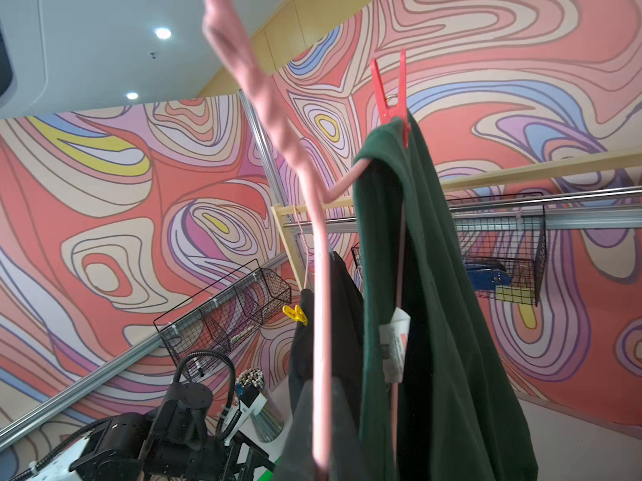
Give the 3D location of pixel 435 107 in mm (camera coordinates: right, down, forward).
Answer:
(262, -283, 608)

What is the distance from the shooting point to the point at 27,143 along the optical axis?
22.97 inches

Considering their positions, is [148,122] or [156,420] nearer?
[156,420]

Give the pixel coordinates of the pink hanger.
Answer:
(319,292)

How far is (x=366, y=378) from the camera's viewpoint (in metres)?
0.09

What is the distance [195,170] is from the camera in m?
0.82

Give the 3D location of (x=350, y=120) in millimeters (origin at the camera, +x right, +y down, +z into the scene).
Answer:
(84, -317, 763)

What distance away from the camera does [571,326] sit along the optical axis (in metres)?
0.59

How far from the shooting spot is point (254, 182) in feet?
3.18

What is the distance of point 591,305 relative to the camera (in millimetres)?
548

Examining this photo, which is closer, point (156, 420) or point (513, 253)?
point (156, 420)

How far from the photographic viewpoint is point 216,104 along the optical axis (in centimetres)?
86.2

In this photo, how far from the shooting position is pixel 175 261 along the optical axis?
796 mm

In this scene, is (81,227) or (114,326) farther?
(114,326)

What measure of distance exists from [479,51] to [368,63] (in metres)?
0.25

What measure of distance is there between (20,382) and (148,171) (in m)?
0.52

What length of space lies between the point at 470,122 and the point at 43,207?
0.94 meters

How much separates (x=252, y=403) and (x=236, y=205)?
59.5 centimetres
